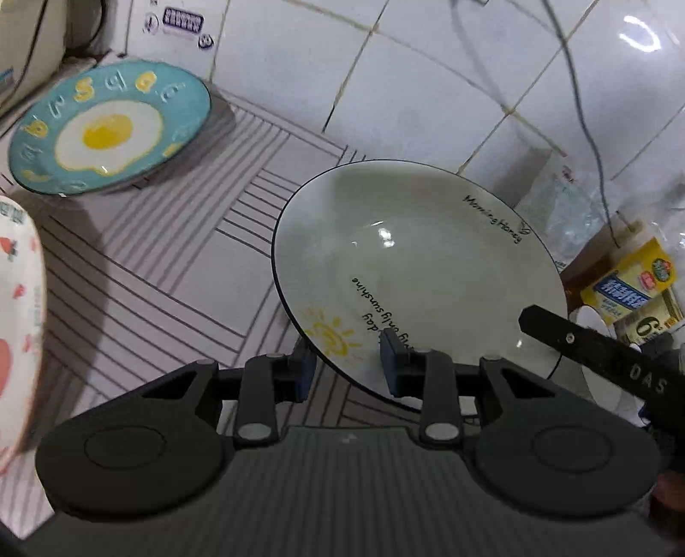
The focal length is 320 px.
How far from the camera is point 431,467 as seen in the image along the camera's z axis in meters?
0.050

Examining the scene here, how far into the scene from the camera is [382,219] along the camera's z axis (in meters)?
0.227

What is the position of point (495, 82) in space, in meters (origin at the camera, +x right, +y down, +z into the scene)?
(0.128, -0.161, 0.225)

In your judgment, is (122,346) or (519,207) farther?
(519,207)

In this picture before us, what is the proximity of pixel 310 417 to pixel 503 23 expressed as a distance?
0.336 metres

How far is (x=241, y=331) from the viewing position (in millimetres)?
223

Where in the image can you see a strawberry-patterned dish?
(16, 325)

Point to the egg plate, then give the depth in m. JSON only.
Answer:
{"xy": [109, 127], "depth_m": 0.225}

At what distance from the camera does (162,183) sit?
25.3cm

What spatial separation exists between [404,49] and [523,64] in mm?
104

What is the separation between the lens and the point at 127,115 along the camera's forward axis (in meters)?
0.239

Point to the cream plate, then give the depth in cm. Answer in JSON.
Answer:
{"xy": [410, 256], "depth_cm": 22.2}

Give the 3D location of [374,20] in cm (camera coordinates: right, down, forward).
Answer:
(2.2, -20.6, 20.9)

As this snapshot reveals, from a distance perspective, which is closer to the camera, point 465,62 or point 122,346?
point 122,346

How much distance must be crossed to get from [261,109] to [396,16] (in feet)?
0.549

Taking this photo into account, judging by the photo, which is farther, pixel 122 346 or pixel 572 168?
pixel 572 168

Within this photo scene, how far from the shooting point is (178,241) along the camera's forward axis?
235 mm

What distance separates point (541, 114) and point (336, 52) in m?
0.193

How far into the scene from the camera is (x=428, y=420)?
65mm

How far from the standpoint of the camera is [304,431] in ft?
0.204
